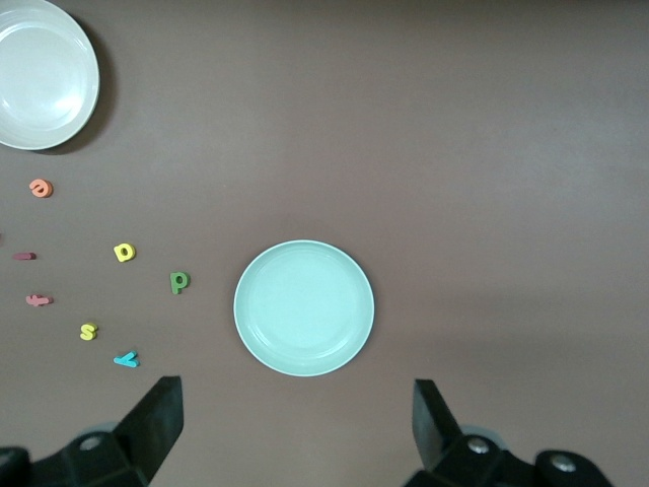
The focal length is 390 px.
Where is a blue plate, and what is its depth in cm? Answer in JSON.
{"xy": [302, 296], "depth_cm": 57.2}
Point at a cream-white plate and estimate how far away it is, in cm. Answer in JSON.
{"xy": [48, 60], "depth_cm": 54.7}
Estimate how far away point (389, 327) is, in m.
0.58
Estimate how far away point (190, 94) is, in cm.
55.0
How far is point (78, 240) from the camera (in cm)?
57.8
